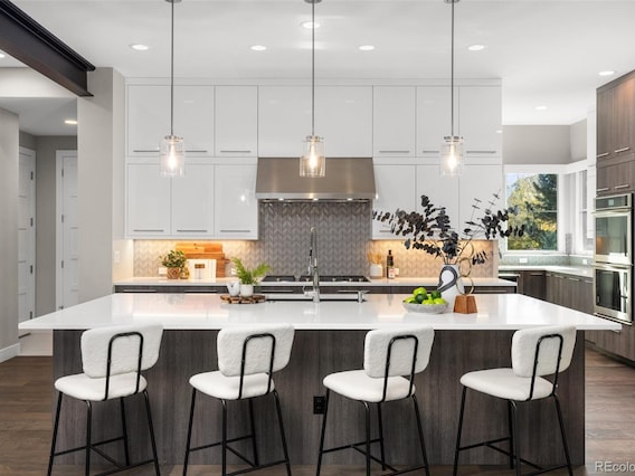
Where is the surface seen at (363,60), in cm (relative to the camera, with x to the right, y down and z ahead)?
(41, -158, 552)

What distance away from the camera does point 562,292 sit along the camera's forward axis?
7.62 m

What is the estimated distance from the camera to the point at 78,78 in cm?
555

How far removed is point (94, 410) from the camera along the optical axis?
358cm

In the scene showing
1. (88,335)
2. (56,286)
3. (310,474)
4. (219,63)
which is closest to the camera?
(88,335)

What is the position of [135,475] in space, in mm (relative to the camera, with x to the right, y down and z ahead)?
(-995, 1300, 3368)

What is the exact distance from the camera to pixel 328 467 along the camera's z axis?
11.6 ft

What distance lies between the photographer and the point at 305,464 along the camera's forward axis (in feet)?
11.7

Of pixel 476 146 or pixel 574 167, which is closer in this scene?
pixel 476 146

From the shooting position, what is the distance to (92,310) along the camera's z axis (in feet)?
12.0

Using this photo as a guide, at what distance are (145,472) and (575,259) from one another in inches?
267

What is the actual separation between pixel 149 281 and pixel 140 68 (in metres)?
2.02

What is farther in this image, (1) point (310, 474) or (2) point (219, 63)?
(2) point (219, 63)

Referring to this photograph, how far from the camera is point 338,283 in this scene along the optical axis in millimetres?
5780

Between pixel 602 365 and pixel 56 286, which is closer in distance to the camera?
pixel 602 365

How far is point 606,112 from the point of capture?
6394mm

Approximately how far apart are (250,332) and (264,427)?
94 cm

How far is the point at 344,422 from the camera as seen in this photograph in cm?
358

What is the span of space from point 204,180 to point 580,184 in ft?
17.0

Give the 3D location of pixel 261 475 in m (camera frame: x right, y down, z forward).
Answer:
(-0.31, 1.30, 3.38)

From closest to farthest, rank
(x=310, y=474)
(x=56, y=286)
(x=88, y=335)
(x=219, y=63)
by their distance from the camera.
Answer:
(x=88, y=335) < (x=310, y=474) < (x=219, y=63) < (x=56, y=286)

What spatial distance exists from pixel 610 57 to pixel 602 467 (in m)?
3.61

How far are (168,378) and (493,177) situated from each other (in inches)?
154
